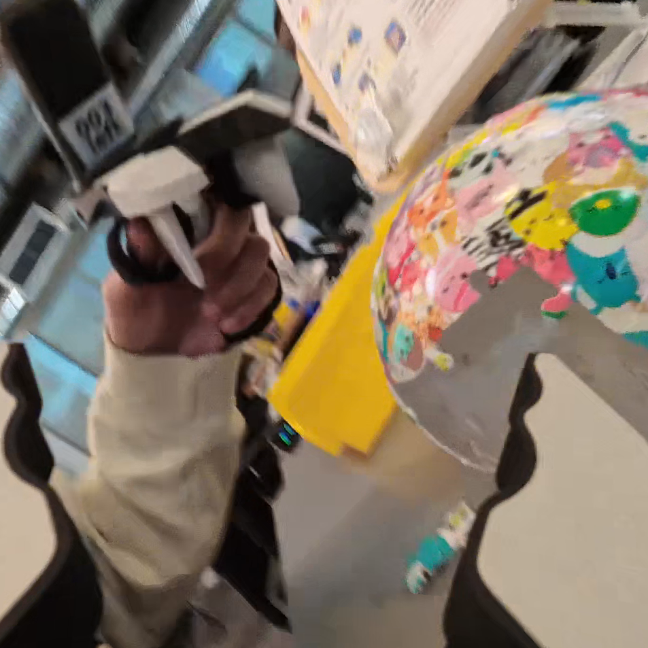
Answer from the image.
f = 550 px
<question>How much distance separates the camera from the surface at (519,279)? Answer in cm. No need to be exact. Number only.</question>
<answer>14</answer>
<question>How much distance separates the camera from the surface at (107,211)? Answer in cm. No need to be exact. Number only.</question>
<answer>26</answer>
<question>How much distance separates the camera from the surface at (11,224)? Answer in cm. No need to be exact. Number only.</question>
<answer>459</answer>
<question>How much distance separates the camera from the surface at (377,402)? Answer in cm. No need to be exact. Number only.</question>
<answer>55</answer>
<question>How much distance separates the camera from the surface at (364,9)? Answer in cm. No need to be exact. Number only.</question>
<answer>60</answer>
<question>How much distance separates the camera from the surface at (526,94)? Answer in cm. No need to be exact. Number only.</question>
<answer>78</answer>
